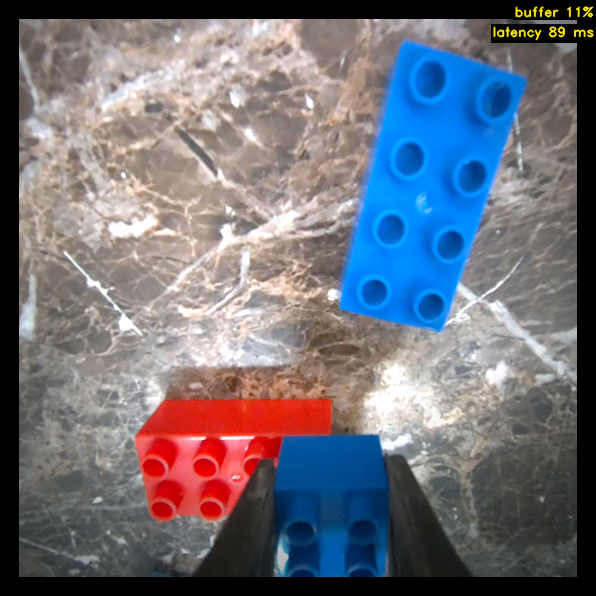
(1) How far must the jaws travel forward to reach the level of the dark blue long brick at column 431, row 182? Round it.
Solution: 2 cm
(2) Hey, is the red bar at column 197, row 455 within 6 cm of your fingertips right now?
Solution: Yep
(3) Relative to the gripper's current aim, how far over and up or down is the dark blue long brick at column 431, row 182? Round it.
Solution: Right: 3 cm / up: 8 cm
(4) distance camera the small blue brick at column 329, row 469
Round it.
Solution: 9 cm
